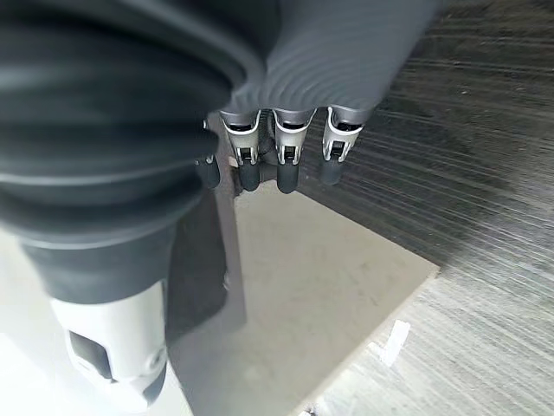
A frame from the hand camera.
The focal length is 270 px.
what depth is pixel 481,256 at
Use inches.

27.4 in

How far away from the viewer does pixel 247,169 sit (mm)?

144 mm

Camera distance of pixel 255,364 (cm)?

54.2 cm

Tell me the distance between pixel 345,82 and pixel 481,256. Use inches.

32.6 in

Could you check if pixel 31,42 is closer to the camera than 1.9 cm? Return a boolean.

False

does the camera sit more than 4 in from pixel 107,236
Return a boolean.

False

